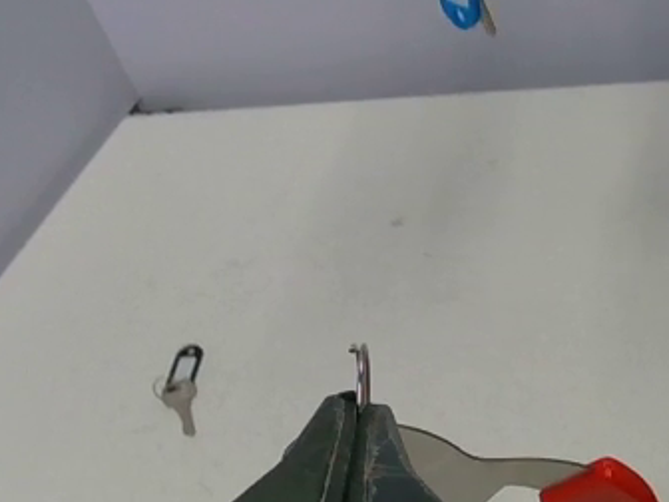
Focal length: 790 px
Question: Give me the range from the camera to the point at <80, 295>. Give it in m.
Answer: 0.705 m

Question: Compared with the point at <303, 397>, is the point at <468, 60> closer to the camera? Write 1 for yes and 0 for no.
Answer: 0

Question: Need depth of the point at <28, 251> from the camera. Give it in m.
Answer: 0.781 m

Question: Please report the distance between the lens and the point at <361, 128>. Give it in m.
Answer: 0.769 m

